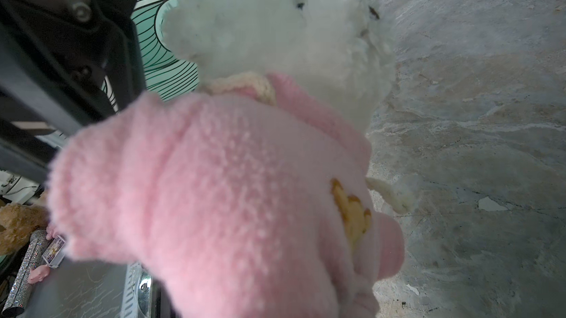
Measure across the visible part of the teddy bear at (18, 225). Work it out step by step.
Physical size: about 14.1 cm
Opposite edges: (7, 254), (27, 205)
Size in pixels = sqrt((27 - 7)^2 + (254 - 205)^2) = 53 px
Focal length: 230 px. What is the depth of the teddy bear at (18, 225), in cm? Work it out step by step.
Distance = focal length * physical size / size in pixels = 230 * 14.1 / 53 = 61.2 cm
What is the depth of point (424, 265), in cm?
23.4
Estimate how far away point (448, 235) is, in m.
0.238
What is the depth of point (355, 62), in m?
0.115
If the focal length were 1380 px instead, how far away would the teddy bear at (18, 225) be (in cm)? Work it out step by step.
Distance = focal length * physical size / size in pixels = 1380 * 14.1 / 53 = 367.1 cm
